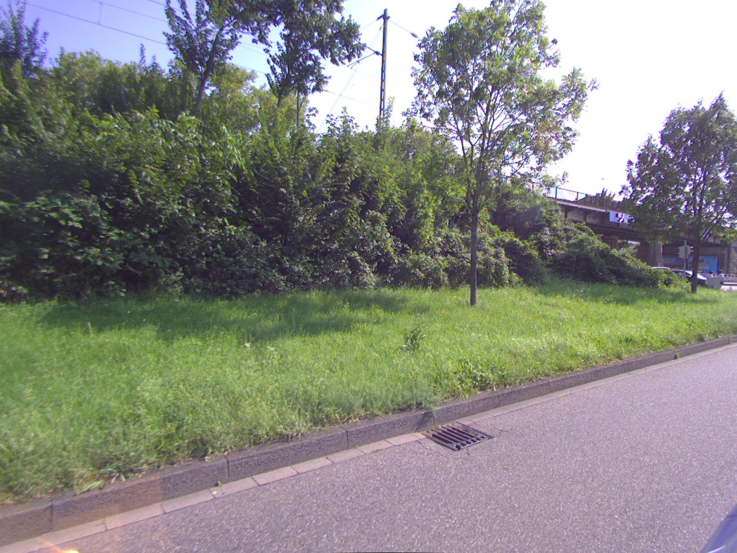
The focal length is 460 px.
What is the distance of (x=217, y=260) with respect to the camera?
9894 millimetres

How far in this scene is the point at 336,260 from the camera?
12536 mm

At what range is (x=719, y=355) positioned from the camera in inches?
316

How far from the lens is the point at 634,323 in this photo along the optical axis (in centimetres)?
986

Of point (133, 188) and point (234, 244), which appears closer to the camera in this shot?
point (133, 188)

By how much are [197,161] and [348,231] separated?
13.0 ft

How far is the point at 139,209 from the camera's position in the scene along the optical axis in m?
8.95

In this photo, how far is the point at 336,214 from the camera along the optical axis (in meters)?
12.9

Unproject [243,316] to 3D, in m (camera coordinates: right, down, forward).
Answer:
(-2.13, 0.66, 7.92)

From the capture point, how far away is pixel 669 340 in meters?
8.18

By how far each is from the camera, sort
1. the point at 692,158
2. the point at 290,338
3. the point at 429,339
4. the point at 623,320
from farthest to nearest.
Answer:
the point at 692,158 → the point at 623,320 → the point at 429,339 → the point at 290,338

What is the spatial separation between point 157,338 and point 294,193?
6.32m

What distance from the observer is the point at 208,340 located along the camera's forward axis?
6390mm

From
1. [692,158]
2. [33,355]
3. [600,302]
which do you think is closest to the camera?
[33,355]

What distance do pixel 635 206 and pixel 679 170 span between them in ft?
11.9

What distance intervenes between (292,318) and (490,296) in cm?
699

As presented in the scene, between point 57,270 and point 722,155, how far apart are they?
22518 mm

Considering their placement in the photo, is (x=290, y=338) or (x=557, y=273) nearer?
(x=290, y=338)

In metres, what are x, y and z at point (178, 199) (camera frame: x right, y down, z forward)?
(-4.01, -1.57, 9.84)

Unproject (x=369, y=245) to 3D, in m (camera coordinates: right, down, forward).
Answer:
(0.04, -0.87, 13.48)

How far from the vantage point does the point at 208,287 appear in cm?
977

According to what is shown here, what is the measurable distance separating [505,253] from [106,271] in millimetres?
12312

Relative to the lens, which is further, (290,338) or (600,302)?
(600,302)
